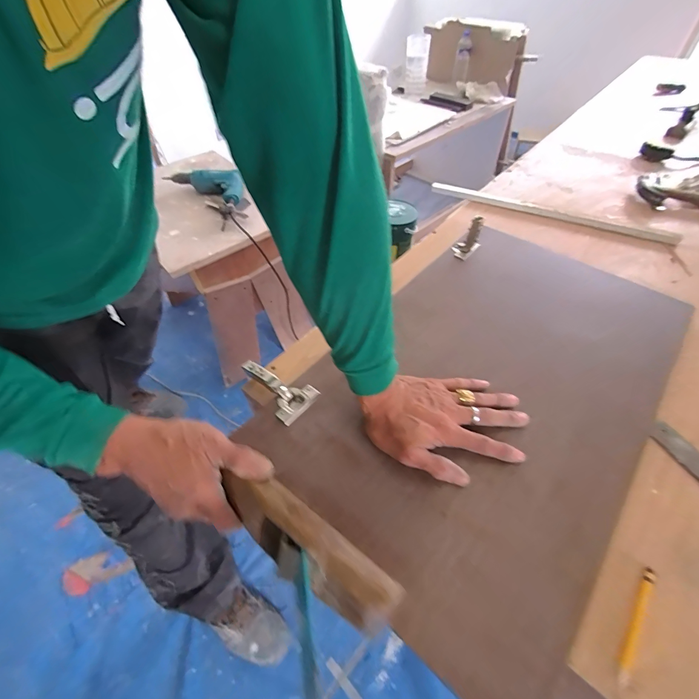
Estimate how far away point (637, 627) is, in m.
0.324
